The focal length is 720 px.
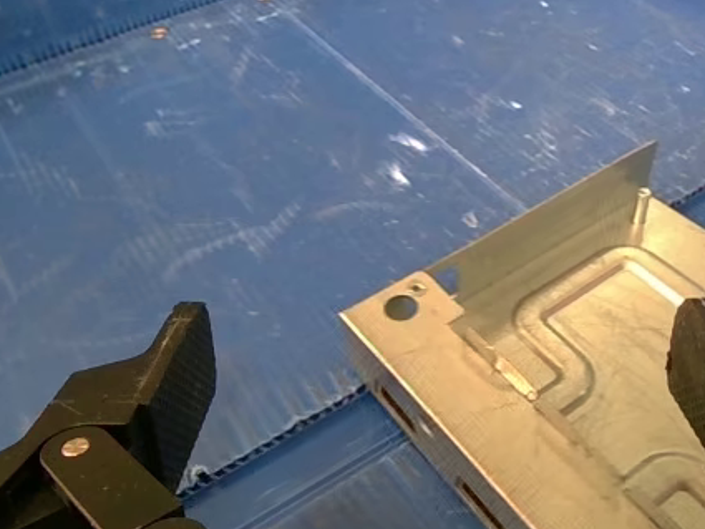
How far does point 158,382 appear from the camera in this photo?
125 millimetres

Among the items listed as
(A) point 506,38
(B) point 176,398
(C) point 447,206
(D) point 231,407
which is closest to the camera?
(B) point 176,398

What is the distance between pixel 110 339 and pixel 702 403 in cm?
15.8

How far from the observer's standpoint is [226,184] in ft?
0.842

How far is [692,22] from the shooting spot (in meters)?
0.305

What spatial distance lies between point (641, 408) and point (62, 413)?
0.434ft

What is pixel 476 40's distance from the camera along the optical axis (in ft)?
1.011

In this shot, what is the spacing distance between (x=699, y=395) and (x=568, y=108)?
0.505 feet

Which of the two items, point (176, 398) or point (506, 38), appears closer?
point (176, 398)

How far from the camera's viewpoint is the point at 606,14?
31.5 cm

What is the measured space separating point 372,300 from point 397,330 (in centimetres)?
1.2

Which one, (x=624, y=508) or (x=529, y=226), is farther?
(x=529, y=226)

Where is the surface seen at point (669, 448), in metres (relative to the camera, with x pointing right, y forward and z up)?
(0.076, 0.166, -0.044)

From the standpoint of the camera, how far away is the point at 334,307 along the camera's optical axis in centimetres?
21.3

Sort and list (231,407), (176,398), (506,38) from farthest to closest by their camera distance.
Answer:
(506,38) > (231,407) > (176,398)

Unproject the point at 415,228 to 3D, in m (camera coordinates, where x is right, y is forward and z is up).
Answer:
(0.021, 0.232, 0.012)

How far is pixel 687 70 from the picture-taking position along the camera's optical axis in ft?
0.917

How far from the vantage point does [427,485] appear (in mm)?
170

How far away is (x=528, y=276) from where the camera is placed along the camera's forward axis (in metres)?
0.206

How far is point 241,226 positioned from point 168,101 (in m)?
0.085

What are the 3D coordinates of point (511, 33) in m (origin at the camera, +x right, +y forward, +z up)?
(0.069, 0.310, 0.099)

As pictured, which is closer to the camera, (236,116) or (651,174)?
(651,174)

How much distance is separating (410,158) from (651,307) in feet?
0.327
